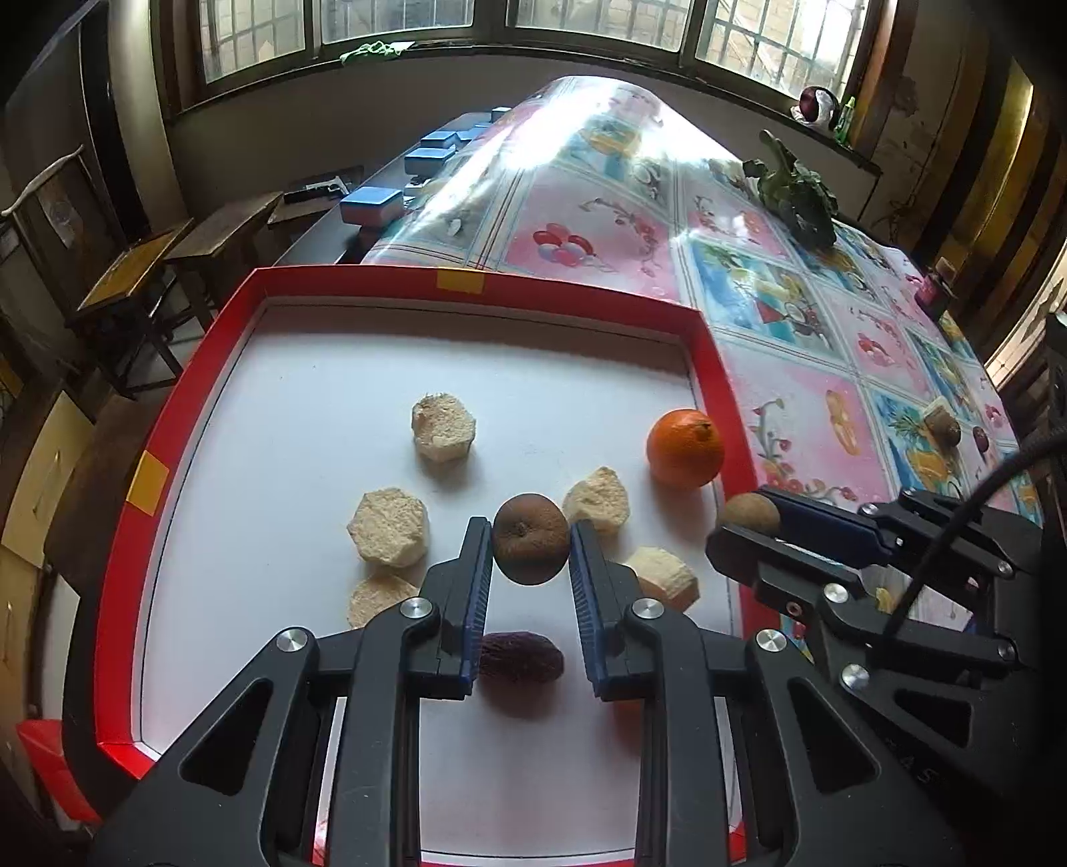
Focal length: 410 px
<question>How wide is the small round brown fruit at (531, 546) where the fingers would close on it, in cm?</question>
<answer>Roughly 2.1 cm</answer>
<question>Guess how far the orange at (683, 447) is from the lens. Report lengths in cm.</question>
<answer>Roughly 15.8 cm</answer>
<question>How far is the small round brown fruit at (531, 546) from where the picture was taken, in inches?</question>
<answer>Roughly 4.3 in</answer>
